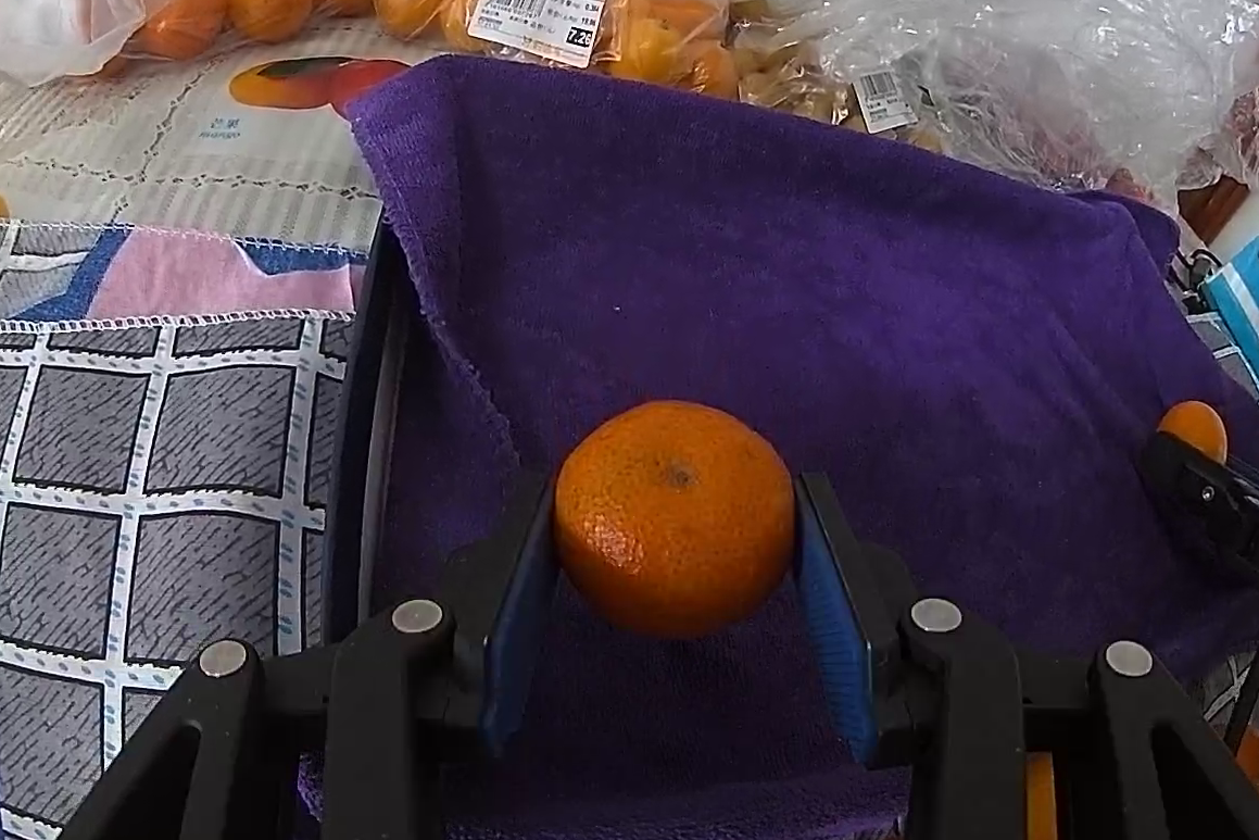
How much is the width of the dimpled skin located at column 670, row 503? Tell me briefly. Close to 3.9 cm.
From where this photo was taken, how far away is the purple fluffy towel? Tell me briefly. I'd estimate 22.7 cm.
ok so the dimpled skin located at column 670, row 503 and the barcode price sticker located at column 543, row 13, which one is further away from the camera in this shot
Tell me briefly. The barcode price sticker, I'd say.
